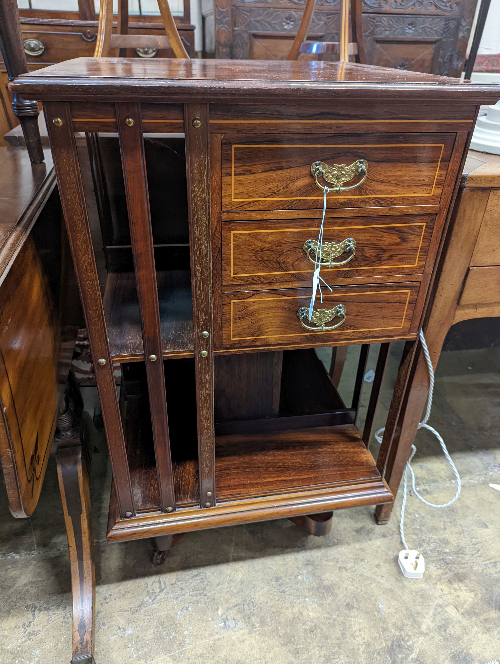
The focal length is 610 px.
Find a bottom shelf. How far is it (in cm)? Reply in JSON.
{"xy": [270, 483], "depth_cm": 104.1}
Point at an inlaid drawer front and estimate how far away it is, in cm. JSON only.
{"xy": [333, 169], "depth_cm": 77.4}
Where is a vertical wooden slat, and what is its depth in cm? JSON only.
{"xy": [90, 291], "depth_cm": 78.0}
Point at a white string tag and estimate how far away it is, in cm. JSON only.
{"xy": [319, 261], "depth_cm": 82.8}
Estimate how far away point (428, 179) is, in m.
0.805
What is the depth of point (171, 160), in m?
0.950
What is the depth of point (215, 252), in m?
0.788
